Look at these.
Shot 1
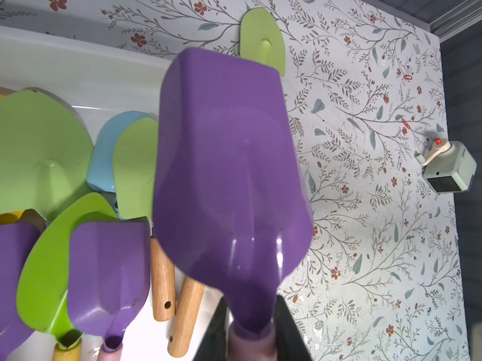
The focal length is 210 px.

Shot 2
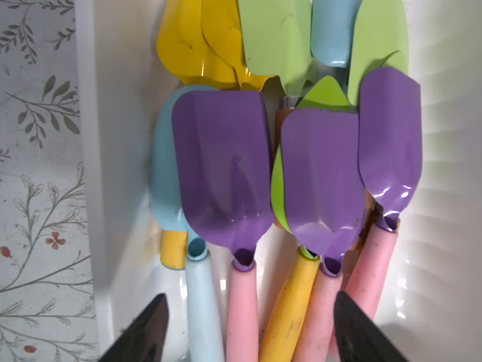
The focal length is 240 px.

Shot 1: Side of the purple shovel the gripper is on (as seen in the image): right
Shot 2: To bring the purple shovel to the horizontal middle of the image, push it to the left.
